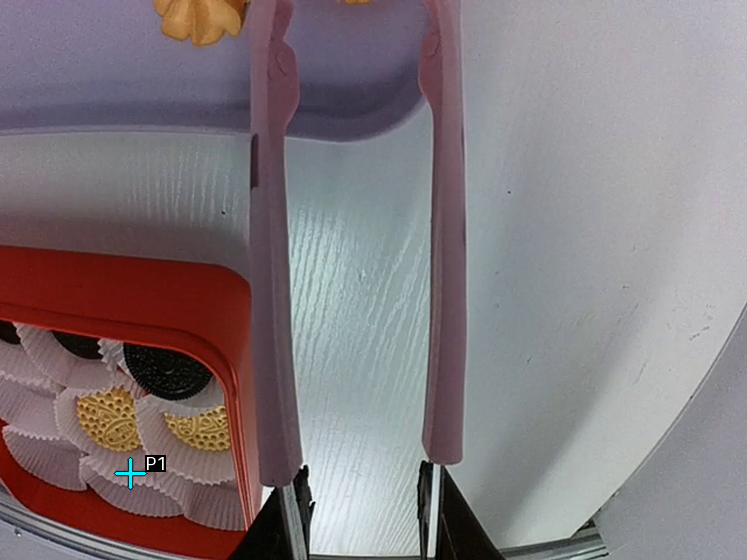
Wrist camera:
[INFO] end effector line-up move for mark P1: 14.2 cm to the left, 10.5 cm down.
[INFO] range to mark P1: 19.7 cm.
